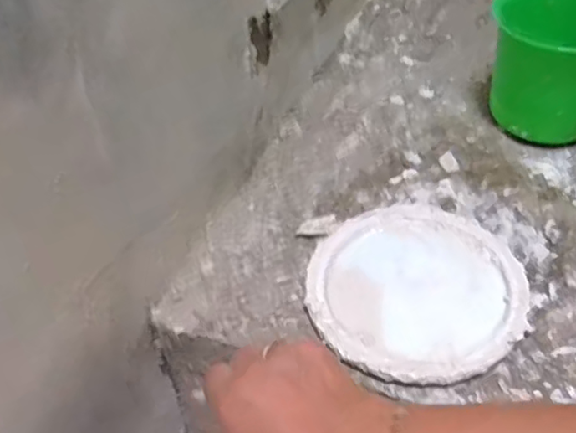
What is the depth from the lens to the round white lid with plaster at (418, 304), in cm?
52.1
